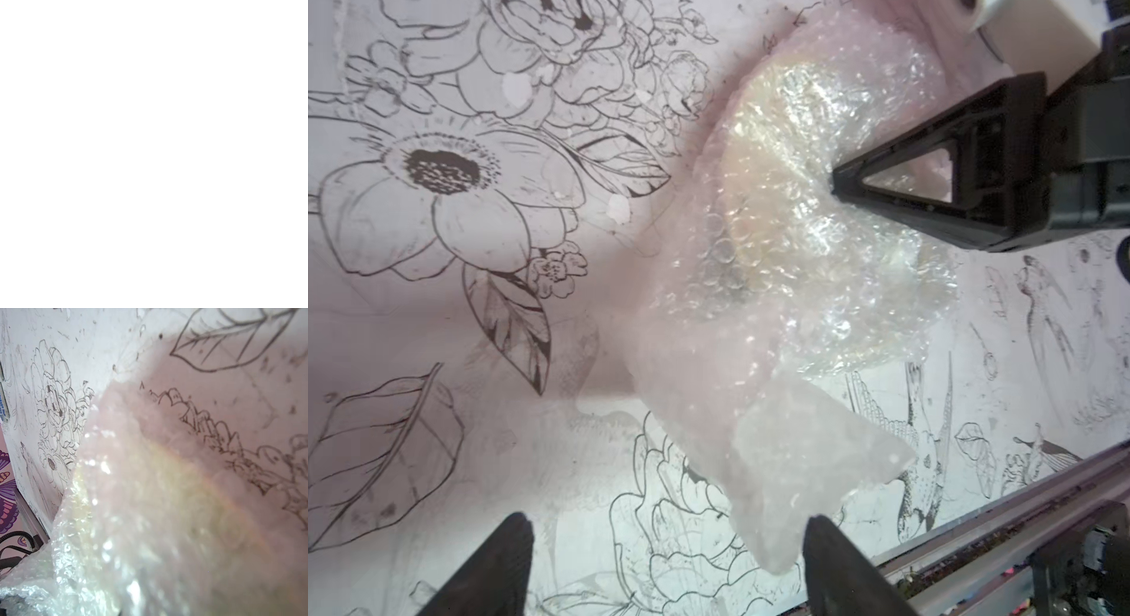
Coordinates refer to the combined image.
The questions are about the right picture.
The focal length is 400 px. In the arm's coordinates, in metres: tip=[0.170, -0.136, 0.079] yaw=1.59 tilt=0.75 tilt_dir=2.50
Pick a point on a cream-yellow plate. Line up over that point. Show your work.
Cream-yellow plate: pixel (775, 210)
Where the gripper would land: (585, 466)
Error right in the picture ≈ 0.083 m
Error up in the picture ≈ 0.104 m
Picture right, in the arm's axes = (cos(yaw), sin(yaw)) = (cos(1.59), sin(1.59)) = (-0.019, 1.000)
Picture up, in the arm's axes = (-sin(yaw), cos(yaw)) = (-1.000, -0.019)
Move = error right × picture right + error up × picture up = 0.083 × (-0.019, 1.000) + 0.104 × (-1.000, -0.019) = (-0.106, 0.081) m
Goal = tip + move = (0.170, -0.136) + (-0.106, 0.081) = (0.064, -0.055) m
Length of the move = √((-0.106)² + 0.081²) = 0.133 m
Already lined up (within 0.02 m)? 0.133 ≥ 0.02, so no
